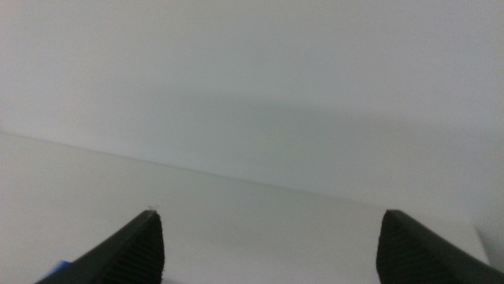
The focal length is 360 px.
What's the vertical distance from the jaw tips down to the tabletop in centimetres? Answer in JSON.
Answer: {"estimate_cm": 29.8}
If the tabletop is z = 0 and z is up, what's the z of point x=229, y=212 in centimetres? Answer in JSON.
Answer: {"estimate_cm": 0.0}
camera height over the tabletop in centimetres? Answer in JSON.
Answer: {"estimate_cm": 38.0}
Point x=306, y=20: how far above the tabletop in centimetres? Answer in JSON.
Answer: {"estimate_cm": 30.4}
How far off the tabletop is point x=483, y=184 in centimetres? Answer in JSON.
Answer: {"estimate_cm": 8.3}
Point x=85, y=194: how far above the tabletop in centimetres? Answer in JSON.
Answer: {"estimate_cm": 0.0}
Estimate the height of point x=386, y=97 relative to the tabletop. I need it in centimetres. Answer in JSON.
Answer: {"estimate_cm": 20.2}
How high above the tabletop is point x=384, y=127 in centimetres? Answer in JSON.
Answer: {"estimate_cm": 15.4}
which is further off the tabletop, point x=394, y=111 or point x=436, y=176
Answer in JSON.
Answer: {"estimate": "point x=394, y=111"}
